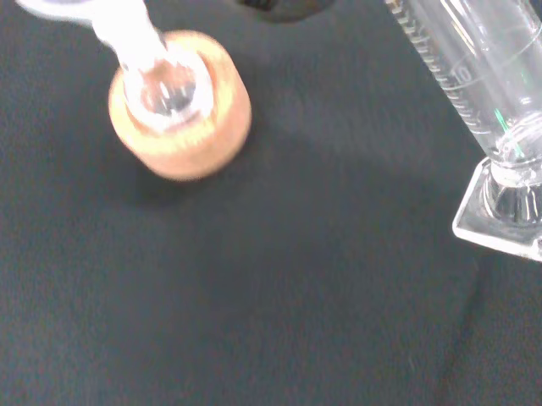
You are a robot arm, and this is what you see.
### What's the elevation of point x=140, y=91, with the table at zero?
Approximately 1.8 inches.

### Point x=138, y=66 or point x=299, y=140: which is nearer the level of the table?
Point x=299, y=140.

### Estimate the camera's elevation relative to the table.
Approximately 10.7 inches.

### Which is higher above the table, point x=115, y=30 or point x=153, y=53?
Point x=115, y=30.

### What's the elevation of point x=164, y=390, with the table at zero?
Approximately 0.0 inches.

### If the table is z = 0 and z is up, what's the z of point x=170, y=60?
Approximately 2.1 inches.

